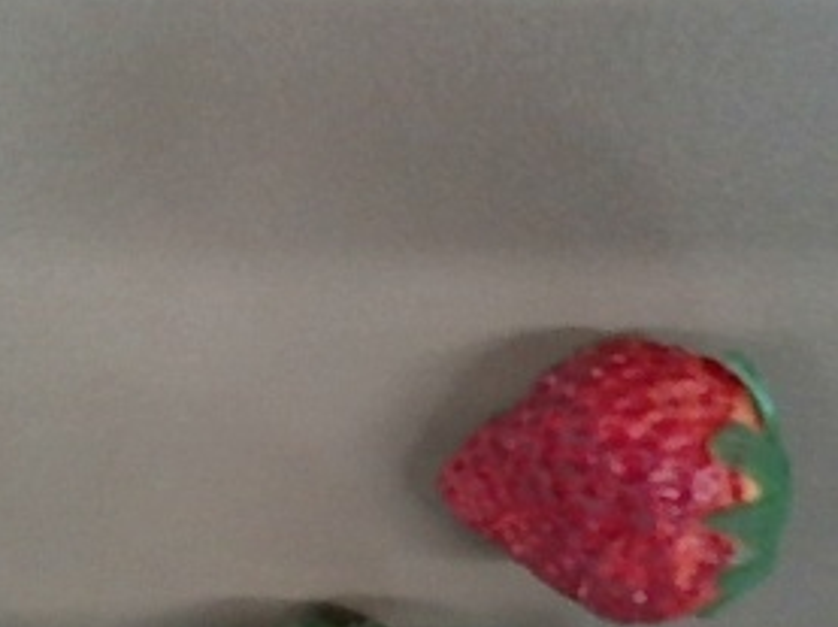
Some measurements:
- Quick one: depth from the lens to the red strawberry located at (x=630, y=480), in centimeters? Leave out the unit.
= 12.2
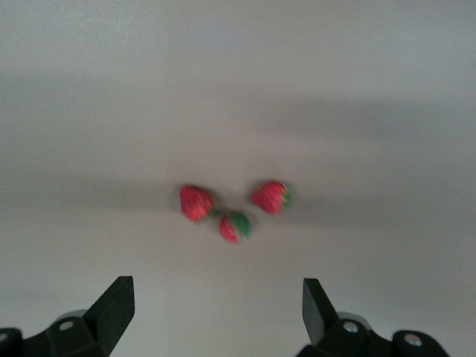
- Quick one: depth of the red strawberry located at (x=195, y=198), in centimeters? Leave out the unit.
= 27.5
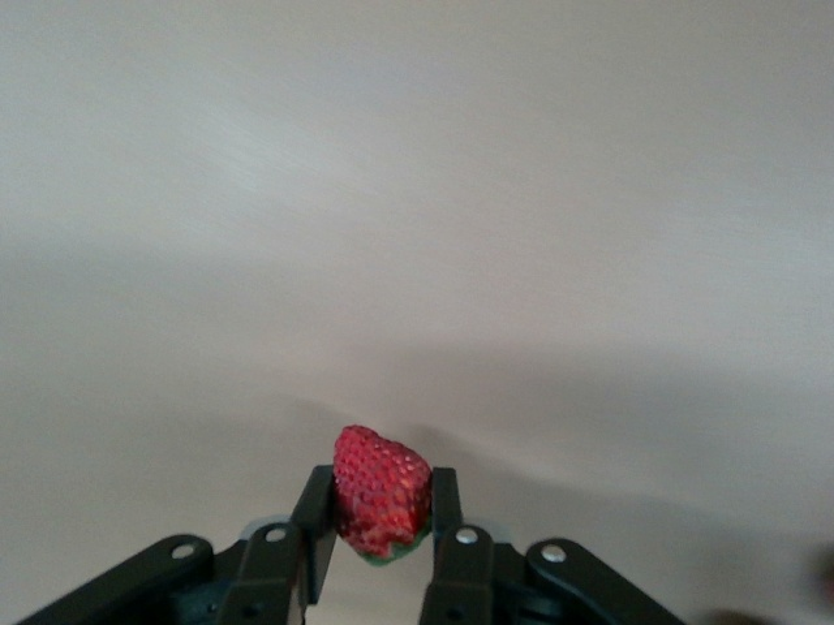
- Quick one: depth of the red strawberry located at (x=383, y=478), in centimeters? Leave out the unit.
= 14.2
